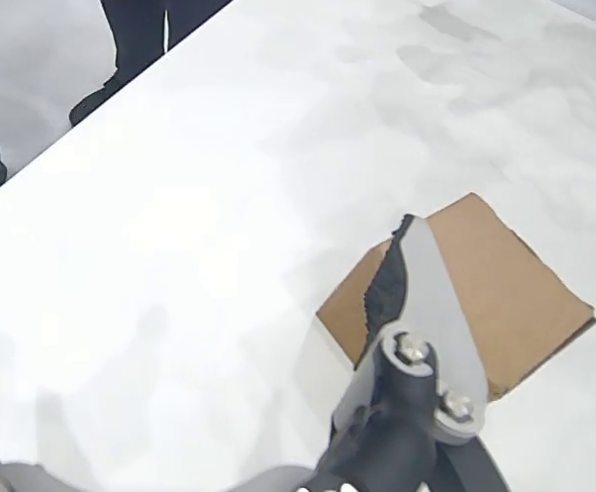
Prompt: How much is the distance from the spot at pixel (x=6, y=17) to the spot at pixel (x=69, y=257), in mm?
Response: 1411 mm.

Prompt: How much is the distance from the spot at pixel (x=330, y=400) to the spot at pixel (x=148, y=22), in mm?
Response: 839 mm.

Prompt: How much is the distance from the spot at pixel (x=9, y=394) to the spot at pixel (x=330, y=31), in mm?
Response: 433 mm.

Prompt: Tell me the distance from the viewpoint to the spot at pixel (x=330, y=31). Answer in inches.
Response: 19.0 in.

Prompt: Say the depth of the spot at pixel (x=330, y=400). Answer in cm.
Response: 28.6 cm.

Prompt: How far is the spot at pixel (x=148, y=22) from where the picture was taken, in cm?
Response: 86.6 cm.

